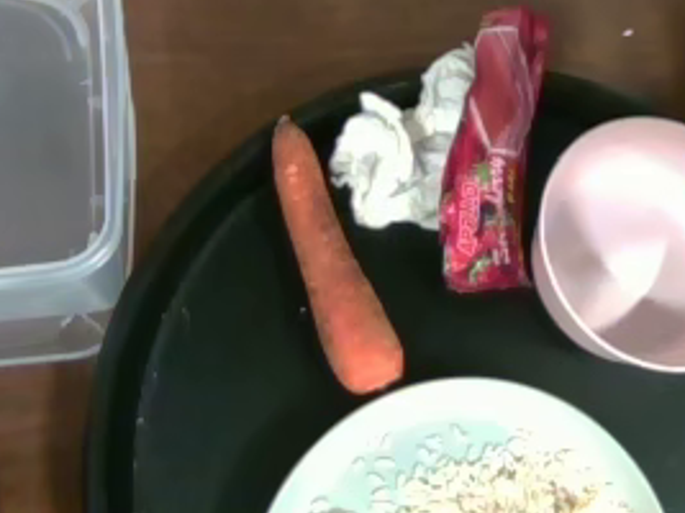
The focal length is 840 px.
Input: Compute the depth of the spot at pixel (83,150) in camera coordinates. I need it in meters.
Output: Maybe 0.394 m.
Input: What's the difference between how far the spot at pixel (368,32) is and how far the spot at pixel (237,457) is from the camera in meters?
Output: 0.074 m farther.
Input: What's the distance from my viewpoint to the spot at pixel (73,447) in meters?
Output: About 0.360 m.
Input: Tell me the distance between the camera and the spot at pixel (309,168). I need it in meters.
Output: Maybe 0.375 m.
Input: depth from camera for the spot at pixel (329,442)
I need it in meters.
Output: It's about 0.347 m away.
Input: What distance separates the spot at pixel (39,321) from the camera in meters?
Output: It's 0.351 m away.
